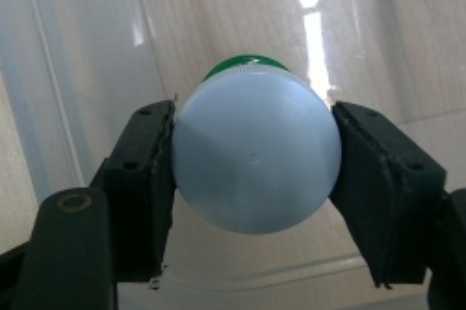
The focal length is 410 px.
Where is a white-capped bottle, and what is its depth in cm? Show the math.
Pixel: (253, 155)
Edges: (191, 94), (318, 205)
Size in the image = sqrt((318 - 191)**2 + (205 - 94)**2) = 169 px
Real size ~ 3.8 cm
Distance from the camera = focal length * real size / size in the image = 410 * 3.8 / 169 = 9.2 cm
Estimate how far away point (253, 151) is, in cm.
8.8
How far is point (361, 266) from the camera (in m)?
0.179
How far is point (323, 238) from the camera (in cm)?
17.7
